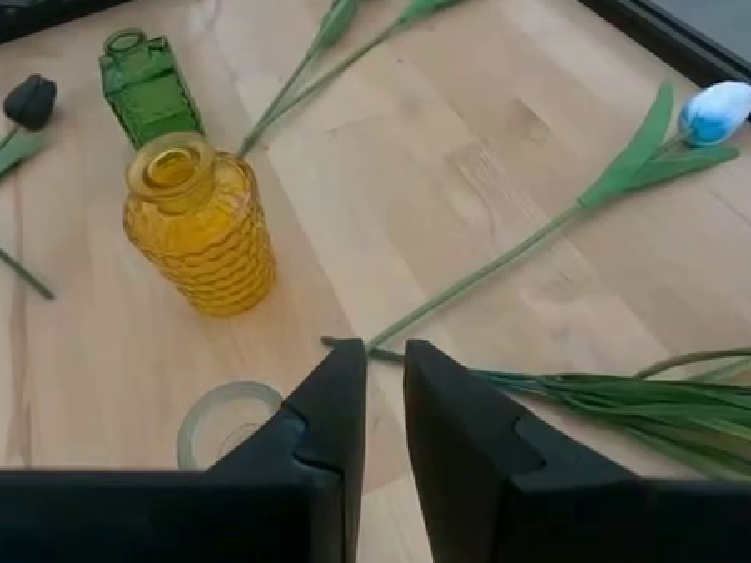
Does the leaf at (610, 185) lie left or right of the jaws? Right
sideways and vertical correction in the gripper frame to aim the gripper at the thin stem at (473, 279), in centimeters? 6.8 cm right, 6.2 cm down
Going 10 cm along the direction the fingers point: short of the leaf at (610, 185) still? Yep
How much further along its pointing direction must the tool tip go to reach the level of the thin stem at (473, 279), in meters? Roughly 0.195 m
